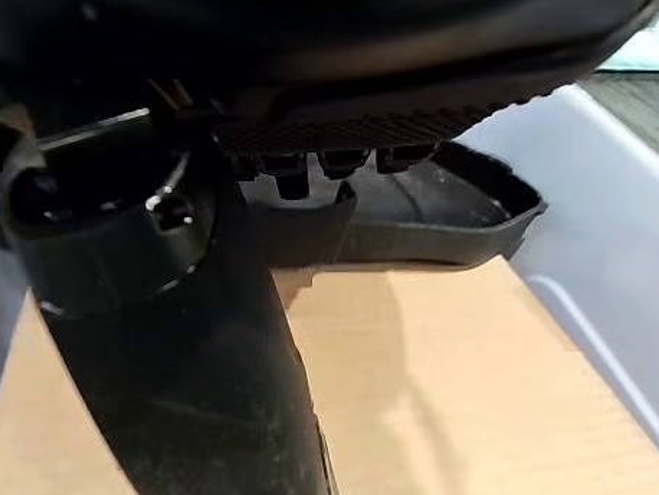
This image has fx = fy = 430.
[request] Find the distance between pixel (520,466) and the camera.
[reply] 20.4 cm.
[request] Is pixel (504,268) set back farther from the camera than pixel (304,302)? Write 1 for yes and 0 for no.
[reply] 1
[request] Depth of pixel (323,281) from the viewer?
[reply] 24.3 cm.
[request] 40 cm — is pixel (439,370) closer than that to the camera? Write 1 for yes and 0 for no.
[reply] 1
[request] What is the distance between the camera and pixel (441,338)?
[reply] 23.9 cm.
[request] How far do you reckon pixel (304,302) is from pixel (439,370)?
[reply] 7.7 cm.
